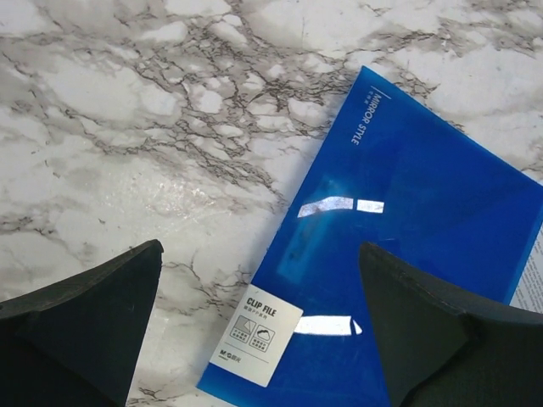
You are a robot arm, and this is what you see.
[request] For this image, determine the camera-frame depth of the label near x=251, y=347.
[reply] 27.3 cm.
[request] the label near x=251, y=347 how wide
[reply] 5.3 cm
